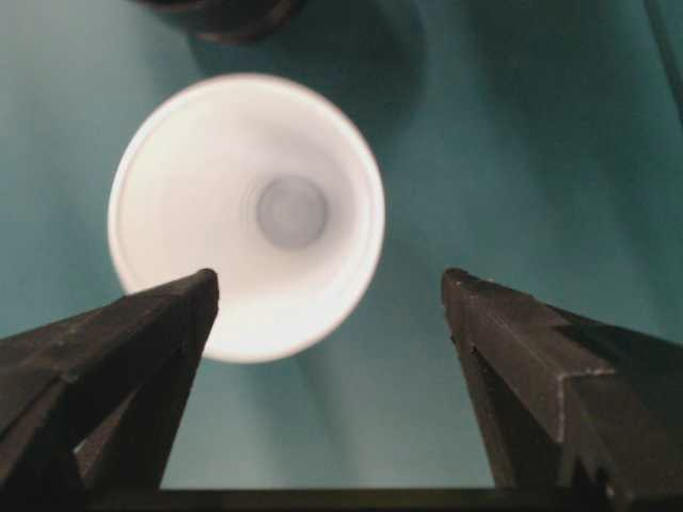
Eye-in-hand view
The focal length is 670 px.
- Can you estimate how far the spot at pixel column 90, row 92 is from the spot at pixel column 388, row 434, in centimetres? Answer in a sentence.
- From the spot at pixel column 388, row 434 to the spot at pixel column 90, row 92 it is 18.3 centimetres.
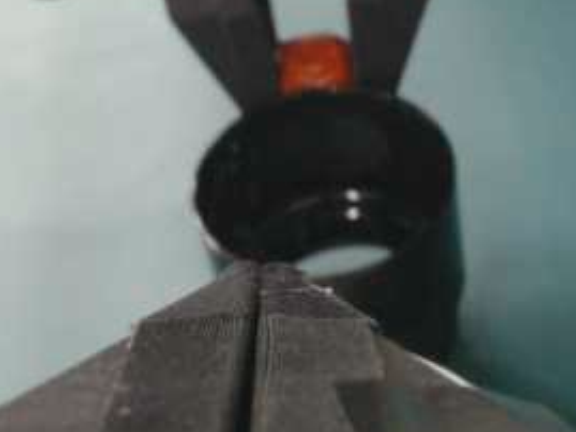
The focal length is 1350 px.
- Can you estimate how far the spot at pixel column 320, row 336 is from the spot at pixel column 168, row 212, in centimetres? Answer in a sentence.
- From the spot at pixel column 168, row 212 to the spot at pixel column 320, row 336 it is 37.2 centimetres.
